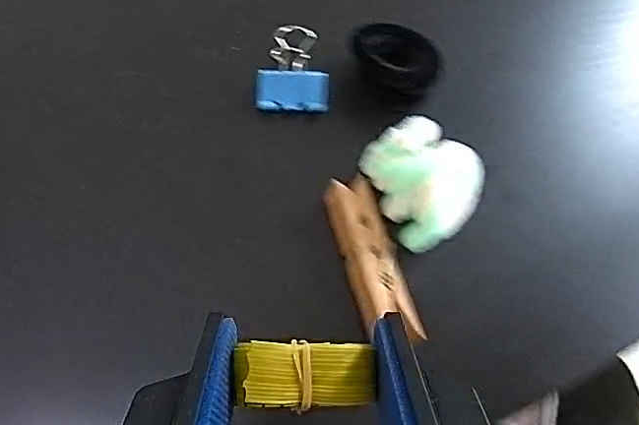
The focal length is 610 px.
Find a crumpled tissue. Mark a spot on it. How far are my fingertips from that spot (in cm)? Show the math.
Where the fingertips would meet: pixel (303, 345), depth ≈ 13.1 cm
Crumpled tissue: pixel (421, 182), depth ≈ 19.5 cm
Ahead = object depth − fingertip depth = 19.5 − 13.1 = 6.4 cm
Right of the fingertips ≈ 3.8 cm
Down from the fingertips ≈ -3.6 cm
Straight-line distance = √(ahead² + right² + down²) = √(6.4² + 3.8² + (-3.6)²) = 8.3 cm
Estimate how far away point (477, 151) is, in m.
0.237
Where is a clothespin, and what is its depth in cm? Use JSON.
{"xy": [374, 256], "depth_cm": 20.1}
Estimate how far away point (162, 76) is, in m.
0.238
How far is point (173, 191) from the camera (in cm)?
21.6
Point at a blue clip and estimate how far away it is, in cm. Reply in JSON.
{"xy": [290, 89], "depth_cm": 23.3}
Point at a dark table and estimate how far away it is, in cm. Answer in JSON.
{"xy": [3, 131], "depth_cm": 21.9}
